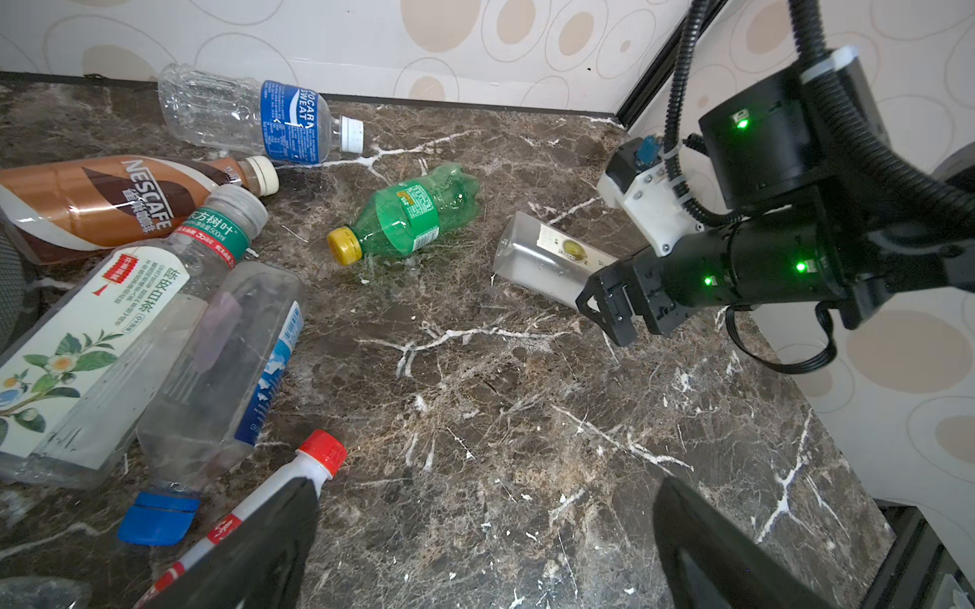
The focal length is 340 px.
- What lateral and vertical jog brings the TCP onto the line toward the green bottle located at x=428, y=206 in m?
- left by 0.048 metres; up by 0.021 metres
- what's the side-to-side gap from the fingers to the brown Nescafe bottle located at x=79, y=208
In m, please.
- left by 0.260 metres
- Which way should the end effector shift to line up with the red-capped white bottle located at x=320, y=455, left or right?
- left
- wrist cam: the brown Nescafe bottle located at x=79, y=208 above or below the jaws' center line, how far
In m, please.
- up by 0.041 metres
- what is distance of the brown Nescafe bottle located at x=79, y=208 to the camera
In m, please.
- ~0.222 metres
- Give me the range from the camera to the green bottle located at x=428, y=206. In m, please.
- ~0.320 metres
